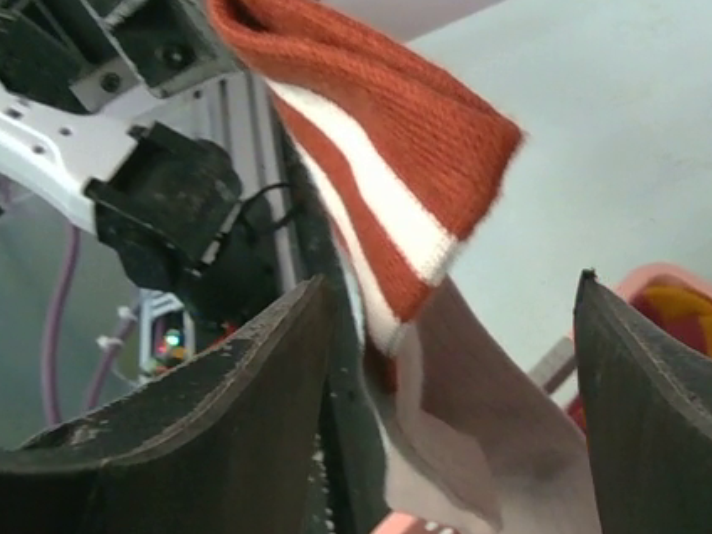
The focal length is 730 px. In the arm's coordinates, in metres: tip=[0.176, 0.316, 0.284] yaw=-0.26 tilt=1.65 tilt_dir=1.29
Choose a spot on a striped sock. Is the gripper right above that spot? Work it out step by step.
Striped sock: at (387, 136)
Going straight down, the gripper lands at: (450, 300)
Error right in the image ≈ 0.002 m
Error up in the image ≈ 0.001 m
Image right, in the arm's axes = (cos(yaw), sin(yaw)) = (cos(-0.26), sin(-0.26)) = (0.966, -0.257)
Image up, in the arm's axes = (-sin(yaw), cos(yaw)) = (0.257, 0.966)
Move = error right × image right + error up × image up = 0.002 × (0.966, -0.257) + 0.001 × (0.257, 0.966) = (0.002, 0.000) m
Target = tip + move = (0.176, 0.316) + (0.002, 0.000) = (0.178, 0.316) m
Length of the move = √(0.002² + 0.000²) = 0.002 m
Lined up (within 0.02 m)? 0.002 < 0.02, so yes
